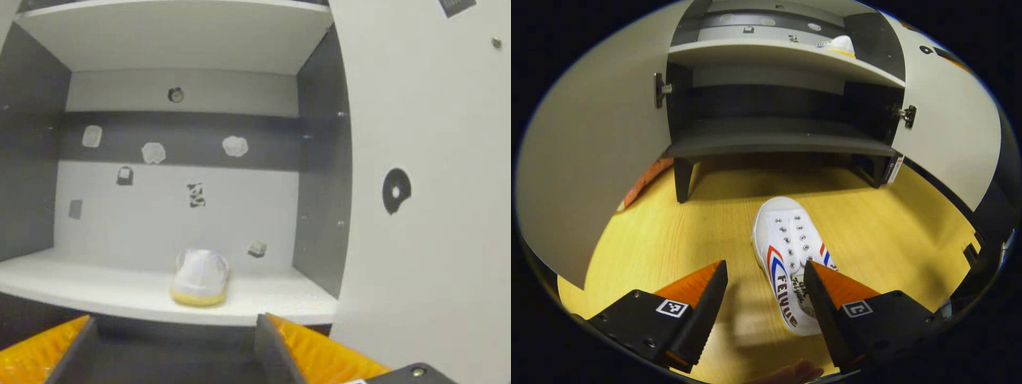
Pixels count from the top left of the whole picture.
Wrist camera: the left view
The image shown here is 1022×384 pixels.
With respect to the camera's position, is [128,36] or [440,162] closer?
[440,162]

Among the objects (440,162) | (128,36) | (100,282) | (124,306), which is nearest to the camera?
(440,162)

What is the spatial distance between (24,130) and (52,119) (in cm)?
10.1

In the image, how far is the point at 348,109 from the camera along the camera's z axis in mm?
367

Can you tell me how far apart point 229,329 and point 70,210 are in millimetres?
421

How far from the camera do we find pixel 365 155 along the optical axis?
302mm

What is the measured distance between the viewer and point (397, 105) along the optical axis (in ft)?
0.789

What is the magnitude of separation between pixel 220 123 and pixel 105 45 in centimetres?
27.4

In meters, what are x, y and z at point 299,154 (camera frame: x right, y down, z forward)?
(0.090, -0.082, 0.601)

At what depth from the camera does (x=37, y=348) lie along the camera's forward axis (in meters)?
0.086

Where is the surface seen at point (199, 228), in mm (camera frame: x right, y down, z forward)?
(-105, 79, 570)

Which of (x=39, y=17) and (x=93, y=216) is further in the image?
(x=93, y=216)

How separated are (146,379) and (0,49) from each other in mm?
601

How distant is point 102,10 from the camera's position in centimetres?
32.9

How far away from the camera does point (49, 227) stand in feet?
1.645

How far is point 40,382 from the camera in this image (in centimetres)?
6.5

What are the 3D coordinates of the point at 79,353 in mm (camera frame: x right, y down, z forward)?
(-68, 78, 96)

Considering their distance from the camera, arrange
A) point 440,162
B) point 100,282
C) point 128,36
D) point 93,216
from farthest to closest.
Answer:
point 93,216, point 128,36, point 100,282, point 440,162

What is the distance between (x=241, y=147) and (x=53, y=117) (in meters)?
0.375

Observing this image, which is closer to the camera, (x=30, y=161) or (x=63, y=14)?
(x=63, y=14)

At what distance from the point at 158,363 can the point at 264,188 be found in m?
0.411

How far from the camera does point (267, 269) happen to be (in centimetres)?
58.3

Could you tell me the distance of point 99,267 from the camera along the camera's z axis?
43.9cm
